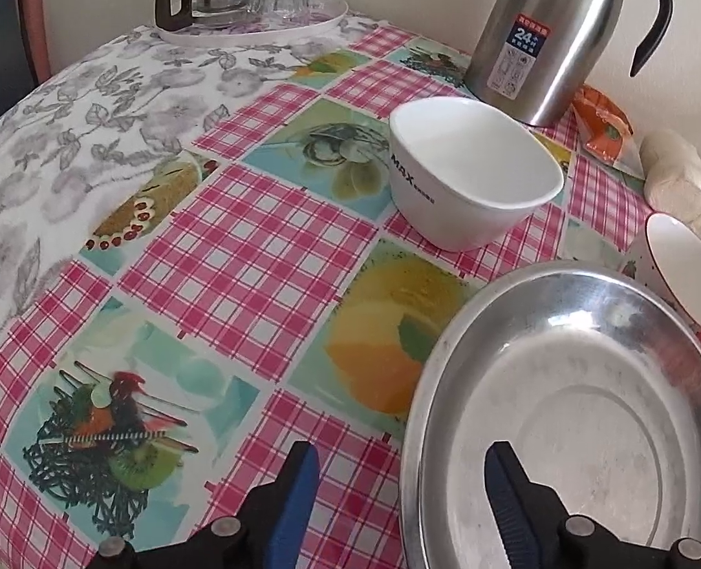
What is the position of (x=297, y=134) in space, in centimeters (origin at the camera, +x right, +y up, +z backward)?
(-4.6, 12.4, -31.0)

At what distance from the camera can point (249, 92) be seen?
343 mm

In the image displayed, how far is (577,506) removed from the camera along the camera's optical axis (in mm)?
151

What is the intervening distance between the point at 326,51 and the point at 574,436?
1.497ft

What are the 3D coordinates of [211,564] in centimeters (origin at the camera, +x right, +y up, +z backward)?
(-2.9, -5.1, -5.8)

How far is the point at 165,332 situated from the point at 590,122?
0.46 m

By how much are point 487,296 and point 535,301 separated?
0.04m

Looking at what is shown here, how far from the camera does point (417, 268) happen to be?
24.9 cm

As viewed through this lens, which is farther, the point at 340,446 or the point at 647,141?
the point at 647,141

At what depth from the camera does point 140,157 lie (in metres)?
0.28

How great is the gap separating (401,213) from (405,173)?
0.135 ft

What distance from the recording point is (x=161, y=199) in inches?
10.05

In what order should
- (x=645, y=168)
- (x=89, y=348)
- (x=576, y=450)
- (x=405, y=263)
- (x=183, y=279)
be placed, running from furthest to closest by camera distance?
(x=645, y=168) → (x=405, y=263) → (x=183, y=279) → (x=89, y=348) → (x=576, y=450)

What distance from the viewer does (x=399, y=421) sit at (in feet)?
0.63

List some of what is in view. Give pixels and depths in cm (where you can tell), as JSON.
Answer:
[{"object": "steel thermos jug", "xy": [562, 14]}, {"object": "steel plate", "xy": [582, 424], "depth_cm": 17.4}, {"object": "white square bowl", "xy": [473, 169], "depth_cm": 29.4}]

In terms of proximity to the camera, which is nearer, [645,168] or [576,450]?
[576,450]

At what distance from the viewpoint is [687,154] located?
31.9 centimetres

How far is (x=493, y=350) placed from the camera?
0.18 meters
